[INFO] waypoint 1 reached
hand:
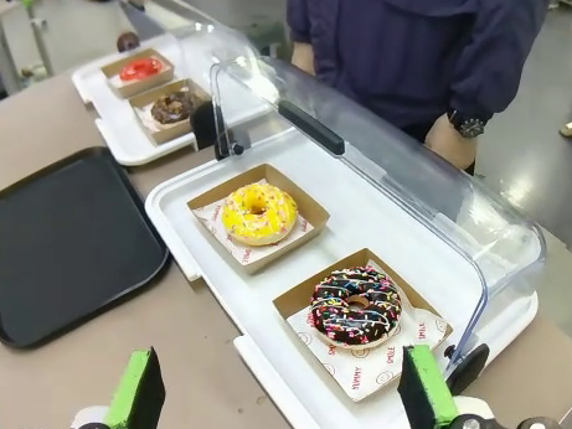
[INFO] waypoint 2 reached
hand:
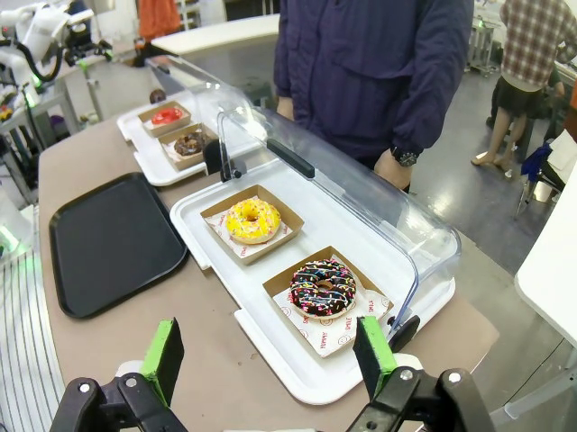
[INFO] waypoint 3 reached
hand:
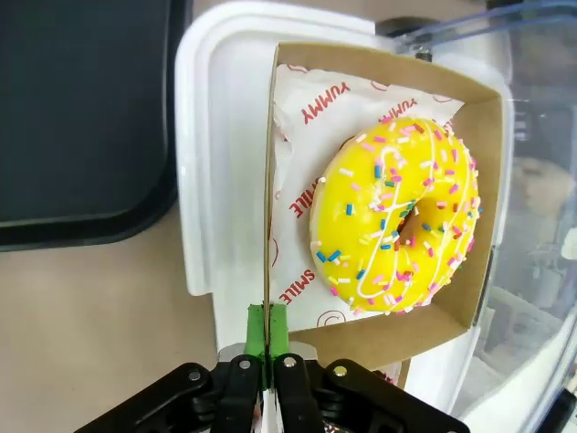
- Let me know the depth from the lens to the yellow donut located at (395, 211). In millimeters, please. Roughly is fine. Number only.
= 123
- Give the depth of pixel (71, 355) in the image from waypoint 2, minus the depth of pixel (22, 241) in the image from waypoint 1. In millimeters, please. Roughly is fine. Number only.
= -194
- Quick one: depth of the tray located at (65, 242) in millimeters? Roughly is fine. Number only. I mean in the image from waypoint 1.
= 587
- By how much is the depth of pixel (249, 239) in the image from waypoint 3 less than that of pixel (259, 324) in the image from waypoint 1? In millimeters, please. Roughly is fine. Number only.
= 251
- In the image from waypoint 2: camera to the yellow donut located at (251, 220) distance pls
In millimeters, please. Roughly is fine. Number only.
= 567
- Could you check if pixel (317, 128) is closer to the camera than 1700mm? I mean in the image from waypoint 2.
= yes
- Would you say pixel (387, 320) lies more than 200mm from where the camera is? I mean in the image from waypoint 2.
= yes
